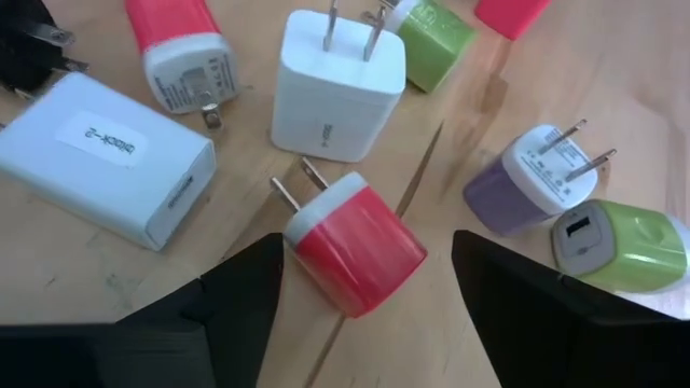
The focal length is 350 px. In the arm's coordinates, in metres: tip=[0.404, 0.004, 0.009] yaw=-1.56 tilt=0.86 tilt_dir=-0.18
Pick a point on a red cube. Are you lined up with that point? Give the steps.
Red cube: at (353, 248)
Where the gripper would land if it went straight down: (378, 251)
Offset right in the picture ≈ -0.010 m
Offset up in the picture ≈ -0.001 m
Picture right, in the arm's axes = (cos(yaw), sin(yaw)) = (cos(-1.56), sin(-1.56)) = (0.011, -1.000)
Picture up, in the arm's axes = (-sin(yaw), cos(yaw)) = (1.000, 0.011)
Move = offset right × picture right + offset up × picture up = -0.010 × (0.011, -1.000) + (-0.001) × (1.000, 0.011) = (-0.001, 0.010) m
New position = tip + move = (0.404, 0.004) + (-0.001, 0.010) = (0.403, 0.014) m
Distance to move = √((-0.001)² + 0.010²) = 0.010 m
Lined up (within 0.02 m)? 0.010 < 0.02, so yes
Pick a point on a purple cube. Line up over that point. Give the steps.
Purple cube: at (534, 178)
Where the gripper would land if it went straight down: (378, 251)
Offset right in the picture ≈ 0.051 m
Offset up in the picture ≈ 0.024 m
Picture right, in the arm's axes = (cos(yaw), sin(yaw)) = (cos(-1.56), sin(-1.56)) = (0.011, -1.000)
Picture up, in the arm's axes = (-sin(yaw), cos(yaw)) = (1.000, 0.011)
Move = offset right × picture right + offset up × picture up = 0.051 × (0.011, -1.000) + 0.024 × (1.000, 0.011) = (0.025, -0.051) m
New position = tip + move = (0.404, 0.004) + (0.025, -0.051) = (0.429, -0.047) m
Distance to move = √(0.025² + (-0.051)²) = 0.057 m
Lined up before moving (within 0.02 m)? 0.057 ≥ 0.02, so no
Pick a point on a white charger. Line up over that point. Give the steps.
White charger: at (336, 88)
Where the gripper would land if it went straight down: (378, 251)
Offset right in the picture ≈ -0.018 m
Offset up in the picture ≈ 0.044 m
Picture right, in the arm's axes = (cos(yaw), sin(yaw)) = (cos(-1.56), sin(-1.56)) = (0.011, -1.000)
Picture up, in the arm's axes = (-sin(yaw), cos(yaw)) = (1.000, 0.011)
Move = offset right × picture right + offset up × picture up = -0.018 × (0.011, -1.000) + 0.044 × (1.000, 0.011) = (0.044, 0.018) m
New position = tip + move = (0.404, 0.004) + (0.044, 0.018) = (0.448, 0.022) m
Distance to move = √(0.044² + 0.018²) = 0.048 m
Lined up before moving (within 0.02 m)? 0.048 ≥ 0.02, so no
